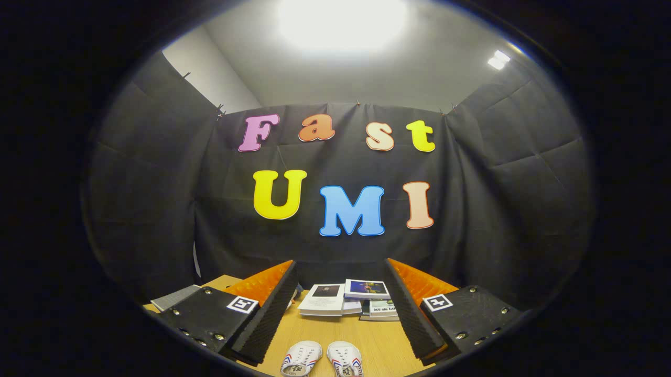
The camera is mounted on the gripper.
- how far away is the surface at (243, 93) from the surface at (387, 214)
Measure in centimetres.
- 307.6cm
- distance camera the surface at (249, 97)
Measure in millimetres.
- 2297mm
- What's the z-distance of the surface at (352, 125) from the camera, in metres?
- 1.063m
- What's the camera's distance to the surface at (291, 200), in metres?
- 0.948m
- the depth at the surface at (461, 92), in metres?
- 1.730m
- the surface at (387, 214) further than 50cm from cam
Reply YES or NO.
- YES
